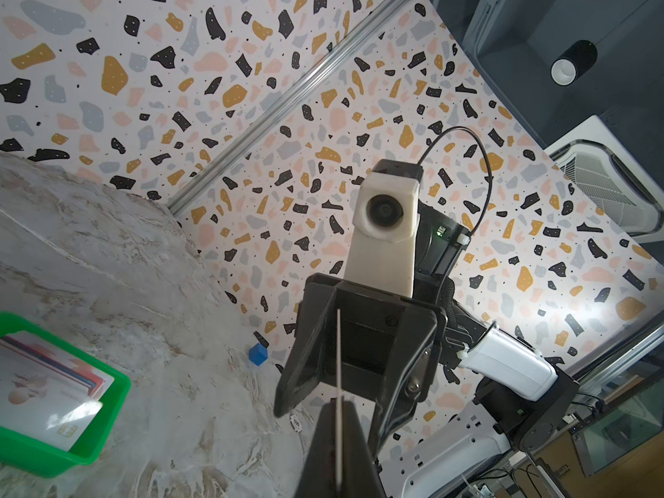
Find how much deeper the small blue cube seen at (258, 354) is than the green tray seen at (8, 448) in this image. Approx. 0.417 m
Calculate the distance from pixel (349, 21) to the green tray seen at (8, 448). Approx. 0.941 m
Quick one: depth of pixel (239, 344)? Approx. 0.637 m
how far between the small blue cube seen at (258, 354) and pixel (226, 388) Approx. 0.127 m
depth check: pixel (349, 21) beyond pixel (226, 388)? Yes
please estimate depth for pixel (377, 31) Approx. 0.823 m
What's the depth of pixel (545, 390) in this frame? Approx. 0.372 m
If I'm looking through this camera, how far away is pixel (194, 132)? Approx. 0.701 m
